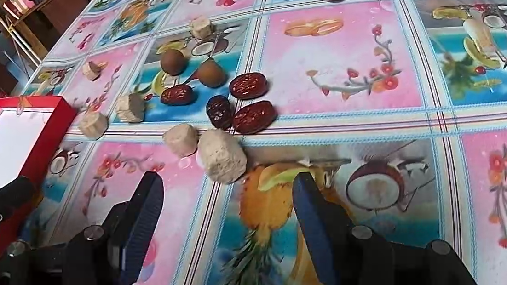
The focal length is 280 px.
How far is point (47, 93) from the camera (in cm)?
38.7
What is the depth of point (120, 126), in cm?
25.5
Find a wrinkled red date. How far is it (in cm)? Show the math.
Location: (255, 117)
Edge pixels: (234, 127), (274, 108)
Size in pixels = √((274 − 234)² + (127 − 108)²) = 44 px
True size ≈ 2.9 cm
Depth = focal length × true size ÷ size in pixels = 280 × 2.9 ÷ 44 = 18.5 cm
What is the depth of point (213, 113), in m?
0.200
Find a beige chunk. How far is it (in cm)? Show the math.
Location: (221, 156)
Edge pixels: (205, 131), (235, 180)
Size in pixels = √((235 − 205)² + (180 − 131)²) = 57 px
True size ≈ 3.5 cm
Depth = focal length × true size ÷ size in pixels = 280 × 3.5 ÷ 57 = 17.2 cm
